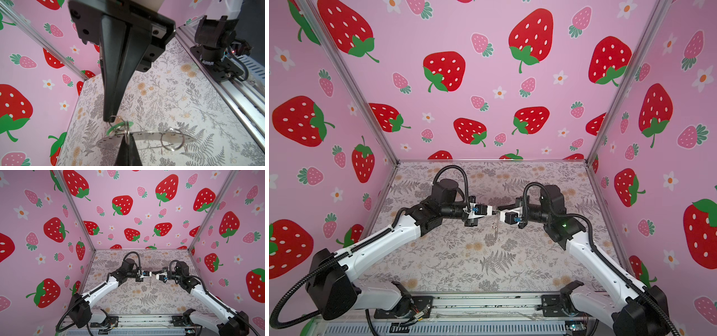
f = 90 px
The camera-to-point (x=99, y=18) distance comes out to eight centimetres.
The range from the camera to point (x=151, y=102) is thirty-eight centimetres.
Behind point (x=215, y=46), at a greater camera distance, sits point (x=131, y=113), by thirteen centimetres.
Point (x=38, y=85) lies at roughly fifty centimetres from the camera.
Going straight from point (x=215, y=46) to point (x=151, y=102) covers twenty-six centimetres.
